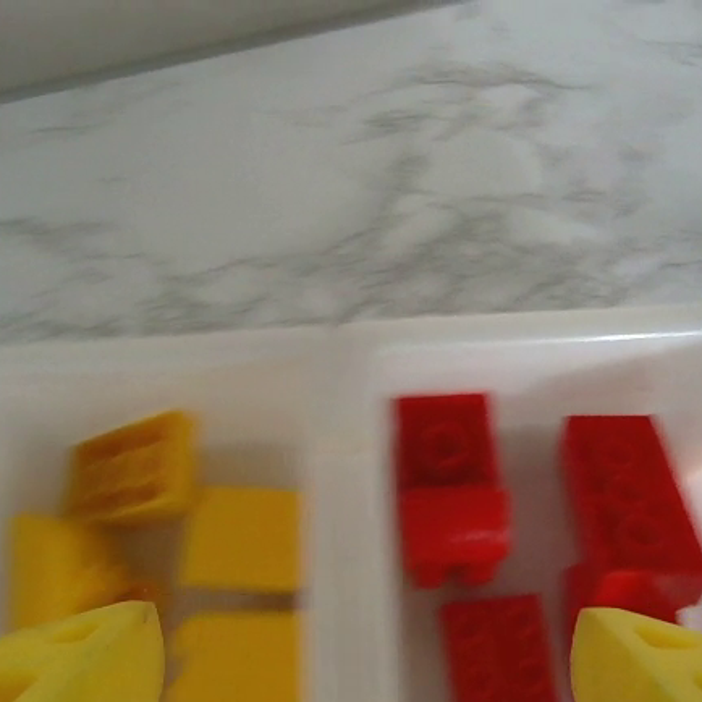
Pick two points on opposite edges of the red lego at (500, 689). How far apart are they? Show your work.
True span ~ 3.0 cm
Edge pixels: (455, 696), (551, 683)
Span in pixels = sqrt((551 - 455)**2 + (696 - 683)**2) = 97 px
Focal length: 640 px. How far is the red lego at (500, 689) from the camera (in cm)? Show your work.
Depth = focal length * true span / span in pixels = 640 * 3.0 / 97 = 19.8 cm
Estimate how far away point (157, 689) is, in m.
0.092
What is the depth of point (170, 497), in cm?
20.1
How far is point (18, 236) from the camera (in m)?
0.294
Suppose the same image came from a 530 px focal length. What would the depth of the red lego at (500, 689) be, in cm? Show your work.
Depth = focal length * true span / span in pixels = 530 * 3.0 / 97 = 16.4 cm
